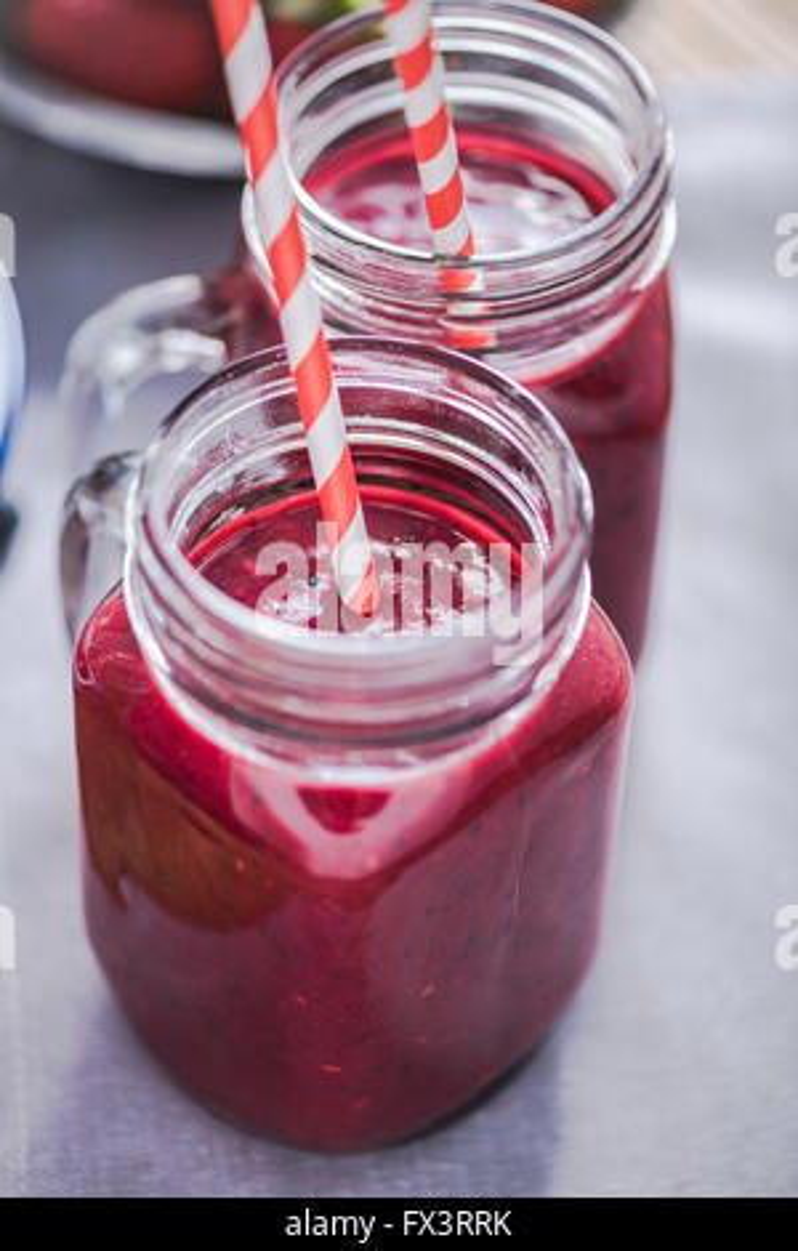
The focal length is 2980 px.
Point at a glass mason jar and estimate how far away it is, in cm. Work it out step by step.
Pixel: (344, 762)
Opposite edges: (344, 339), (344, 1145)
Size in pixels = 1145 - 339 = 806 px
Real size: about 12.7 cm
Depth = focal length * real size / size in pixels = 2980 * 12.7 / 806 = 47.0 cm
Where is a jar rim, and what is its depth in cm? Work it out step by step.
Pixel: (323, 648)
Opposite edges: (131, 557), (589, 509)
Size in pixels = sqrt((589 - 131)^2 + (557 - 509)^2) = 461 px
Real size: about 6.8 cm
Depth = focal length * real size / size in pixels = 2980 * 6.8 / 461 = 44.0 cm
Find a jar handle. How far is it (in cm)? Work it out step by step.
Pixel: (144, 355)
Opposite edges: (70, 424), (232, 270)
Size in pixels = sqrt((232 - 70)^2 + (424 - 270)^2) = 224 px
Real size: about 4.2 cm
Depth = focal length * real size / size in pixels = 2980 * 4.2 / 224 = 55.9 cm
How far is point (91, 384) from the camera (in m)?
0.56
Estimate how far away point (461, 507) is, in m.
0.49
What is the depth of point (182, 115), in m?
0.64
